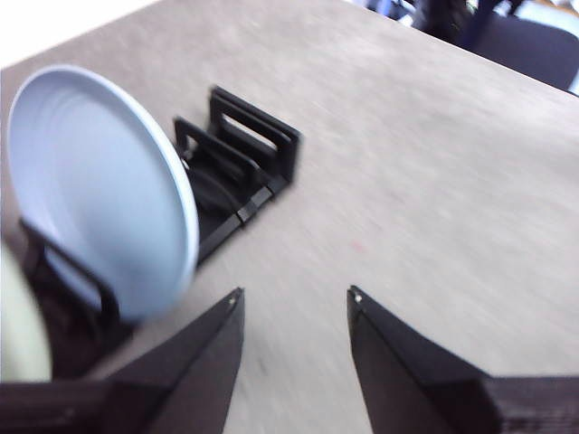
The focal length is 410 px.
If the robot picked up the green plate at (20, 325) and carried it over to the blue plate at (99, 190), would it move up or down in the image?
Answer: Up.
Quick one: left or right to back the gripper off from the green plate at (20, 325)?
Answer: Right.
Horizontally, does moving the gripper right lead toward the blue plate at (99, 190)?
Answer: Nope.
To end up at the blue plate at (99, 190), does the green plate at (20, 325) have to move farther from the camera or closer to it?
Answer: Farther.
